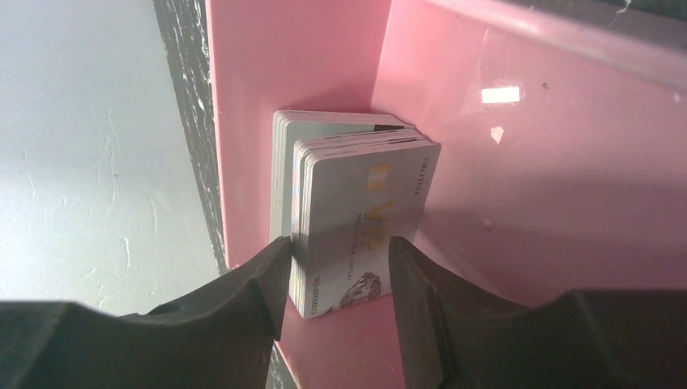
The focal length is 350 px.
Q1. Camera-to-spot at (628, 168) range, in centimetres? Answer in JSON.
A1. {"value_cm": 8.7}

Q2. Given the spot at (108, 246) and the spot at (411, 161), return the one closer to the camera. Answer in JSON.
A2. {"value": "spot at (411, 161)"}

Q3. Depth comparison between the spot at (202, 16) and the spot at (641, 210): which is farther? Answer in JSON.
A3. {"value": "spot at (202, 16)"}

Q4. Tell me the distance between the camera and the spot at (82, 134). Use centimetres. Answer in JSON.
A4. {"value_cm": 57.9}

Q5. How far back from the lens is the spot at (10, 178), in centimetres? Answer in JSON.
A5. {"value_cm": 54.0}

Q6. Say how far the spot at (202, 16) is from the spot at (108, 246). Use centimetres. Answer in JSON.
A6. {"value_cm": 46.3}

